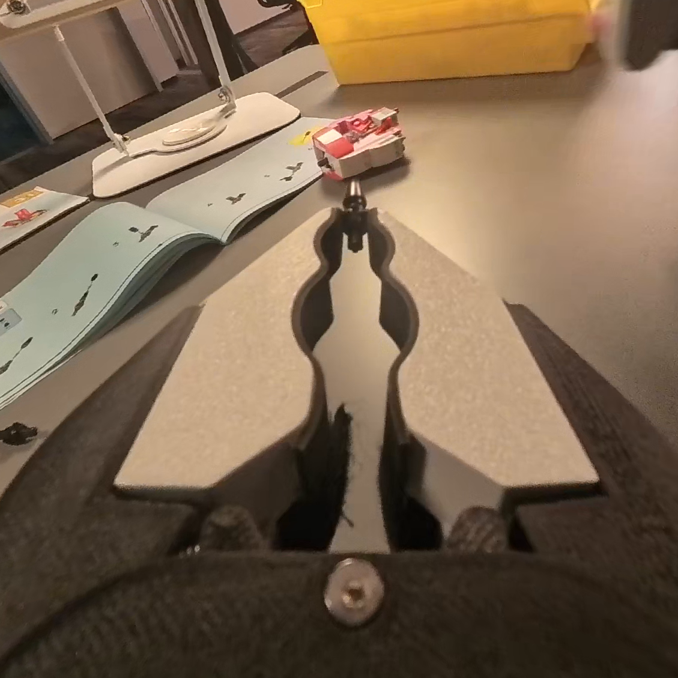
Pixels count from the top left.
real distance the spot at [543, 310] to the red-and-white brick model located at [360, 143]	201 millimeters
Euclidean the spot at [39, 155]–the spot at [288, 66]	3405 millimeters
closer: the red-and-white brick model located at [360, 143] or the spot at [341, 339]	the spot at [341, 339]
